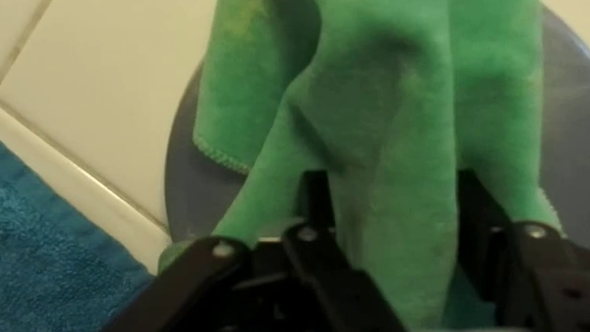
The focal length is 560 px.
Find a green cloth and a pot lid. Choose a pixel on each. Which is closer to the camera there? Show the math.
Green cloth: at (378, 11), depth ~ 13.6 cm
Pot lid: at (586, 135), depth ~ 19.1 cm
Compare the depths: 13.6 < 19.1
Closer: green cloth
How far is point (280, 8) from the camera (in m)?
0.16
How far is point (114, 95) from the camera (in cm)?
21.3
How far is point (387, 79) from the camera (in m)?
0.14
